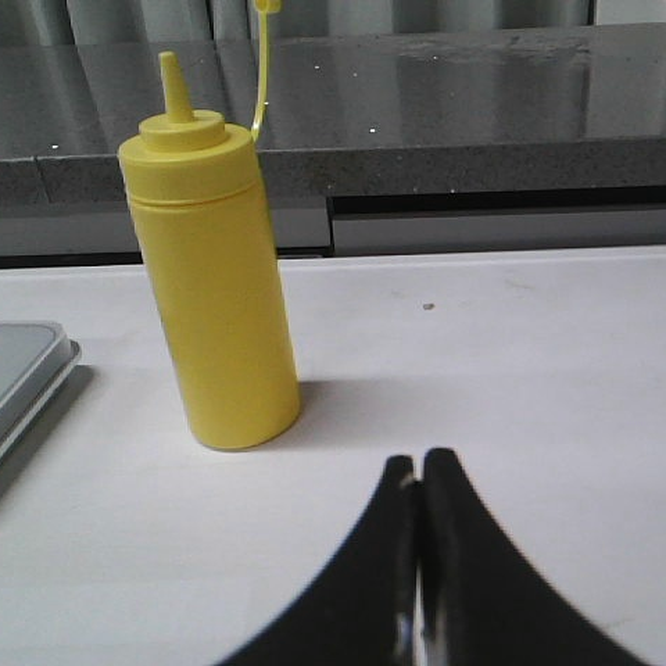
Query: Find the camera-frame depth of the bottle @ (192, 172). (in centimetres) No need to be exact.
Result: 30 centimetres.
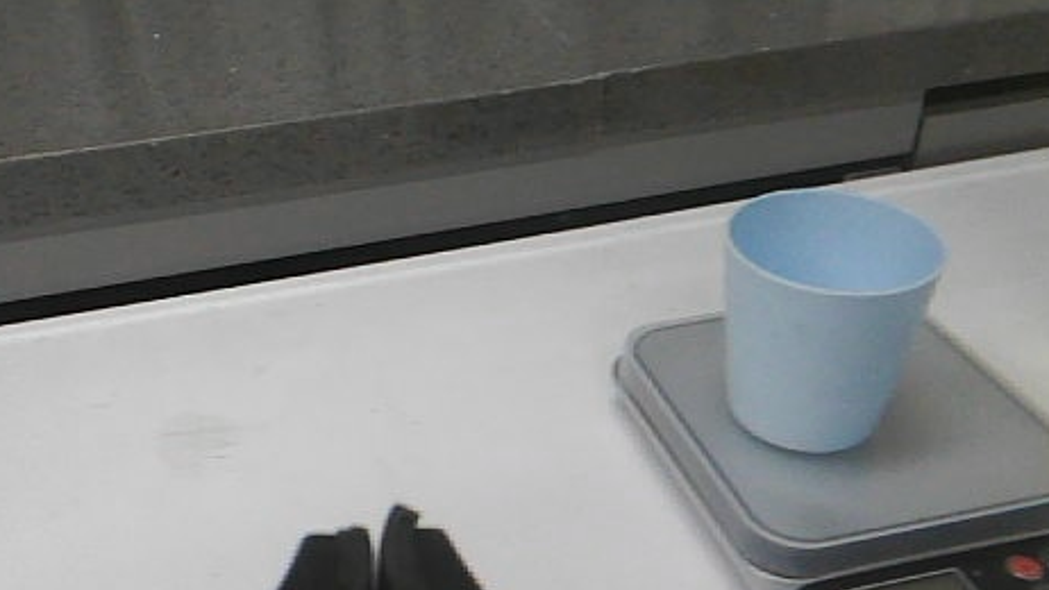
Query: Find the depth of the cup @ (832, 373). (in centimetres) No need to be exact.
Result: 41 centimetres.
